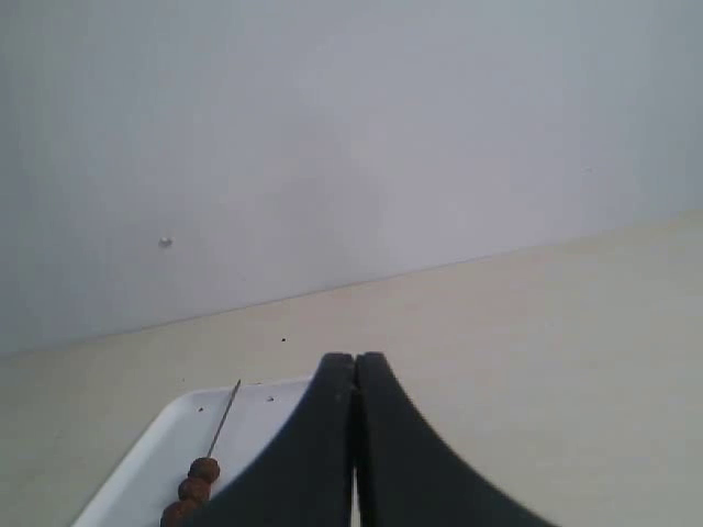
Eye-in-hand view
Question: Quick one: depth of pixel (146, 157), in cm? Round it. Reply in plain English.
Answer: Relative to the camera, pixel (146, 157) sits at a depth of 75 cm.

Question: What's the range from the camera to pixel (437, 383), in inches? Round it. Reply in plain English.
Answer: Pixel (437, 383) is at a depth of 19 in.

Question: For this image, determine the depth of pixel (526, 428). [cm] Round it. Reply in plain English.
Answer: From where the picture was taken, pixel (526, 428) is about 41 cm away.

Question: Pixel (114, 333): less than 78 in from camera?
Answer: yes

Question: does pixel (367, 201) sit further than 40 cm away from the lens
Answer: yes

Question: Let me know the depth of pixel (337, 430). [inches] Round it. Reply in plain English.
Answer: Along the camera's viewing axis, pixel (337, 430) is 3 in out.

